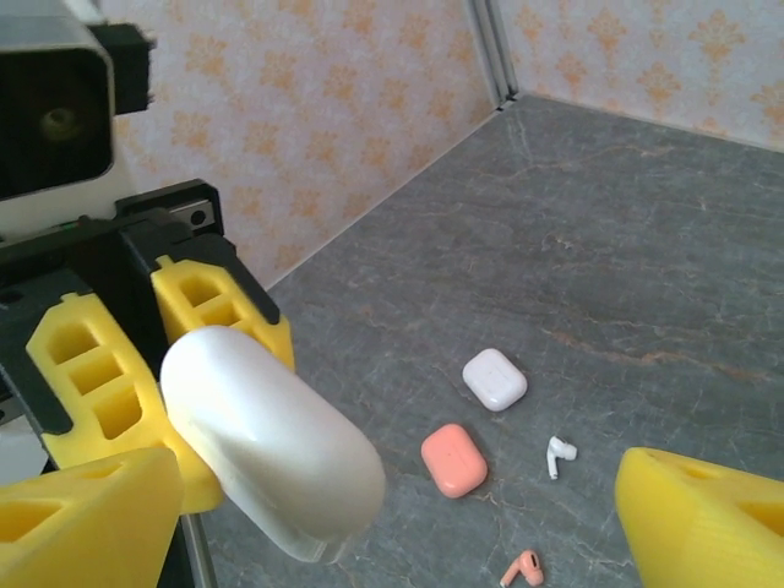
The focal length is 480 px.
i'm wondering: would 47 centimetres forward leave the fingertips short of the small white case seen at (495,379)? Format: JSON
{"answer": false}
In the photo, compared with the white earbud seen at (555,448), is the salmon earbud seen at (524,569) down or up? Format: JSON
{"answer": "down"}
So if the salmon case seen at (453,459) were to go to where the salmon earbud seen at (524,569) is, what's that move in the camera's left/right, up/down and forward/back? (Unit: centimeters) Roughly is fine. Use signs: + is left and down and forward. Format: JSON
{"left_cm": -4, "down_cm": 5, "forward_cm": -7}
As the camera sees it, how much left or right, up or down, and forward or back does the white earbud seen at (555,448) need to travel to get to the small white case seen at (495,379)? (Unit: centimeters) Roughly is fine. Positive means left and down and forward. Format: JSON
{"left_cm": 4, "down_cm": -5, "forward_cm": 5}
